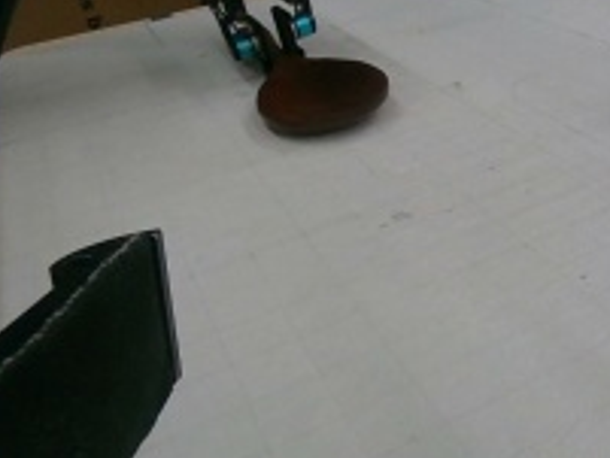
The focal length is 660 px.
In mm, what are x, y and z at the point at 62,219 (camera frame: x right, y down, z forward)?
(-112, -4, 333)

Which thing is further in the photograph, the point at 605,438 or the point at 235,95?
the point at 235,95

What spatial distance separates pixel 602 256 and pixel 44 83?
42.6 centimetres

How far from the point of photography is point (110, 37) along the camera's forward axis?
0.598 metres

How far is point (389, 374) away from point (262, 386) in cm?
4.1

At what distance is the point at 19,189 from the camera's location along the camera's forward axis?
37.1 cm

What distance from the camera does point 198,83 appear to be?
46.6 centimetres

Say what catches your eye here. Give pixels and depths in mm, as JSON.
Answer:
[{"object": "spoon", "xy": [323, 95], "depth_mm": 380}]

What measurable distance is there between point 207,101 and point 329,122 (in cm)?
10.9

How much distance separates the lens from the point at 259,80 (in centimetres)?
45.3

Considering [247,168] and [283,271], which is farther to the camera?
[247,168]

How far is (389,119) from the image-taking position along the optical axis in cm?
36.8

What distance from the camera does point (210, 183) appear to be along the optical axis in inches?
13.34

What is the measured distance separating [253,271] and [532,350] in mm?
116

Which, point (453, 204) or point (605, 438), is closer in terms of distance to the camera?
point (605, 438)

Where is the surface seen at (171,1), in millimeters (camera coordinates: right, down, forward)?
(-368, -643, 1942)

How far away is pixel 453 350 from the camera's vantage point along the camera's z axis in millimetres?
211

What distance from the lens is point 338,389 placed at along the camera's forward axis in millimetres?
208
